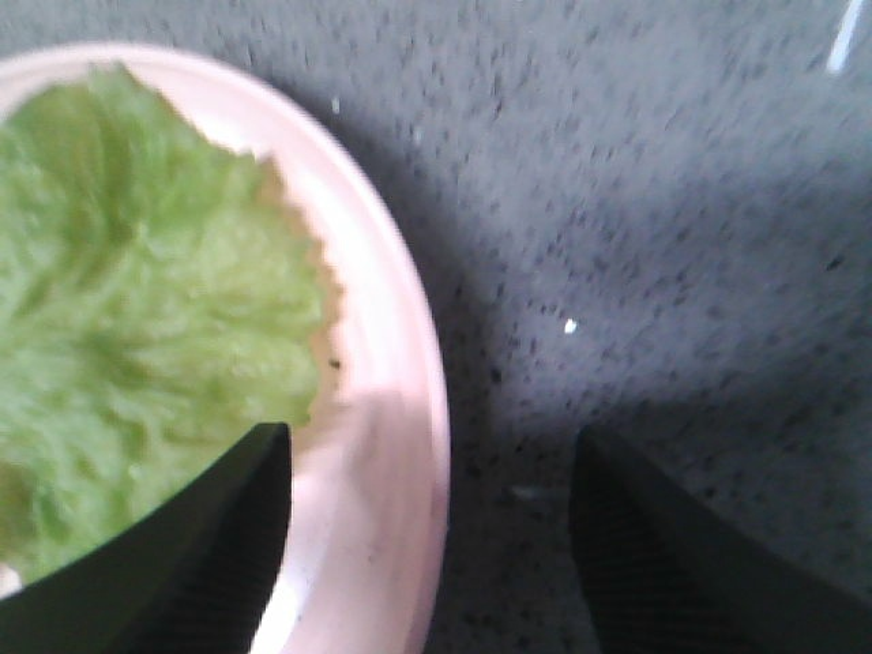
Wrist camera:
Q1. Check whether the end effector's approach axis comes within 3.9 cm of the lettuce leaf located at (138, 314).
A1. No.

Q2. How far does the hand need to go straight ahead to be even with the lettuce leaf located at (138, 314)?
A2. 4.3 cm.

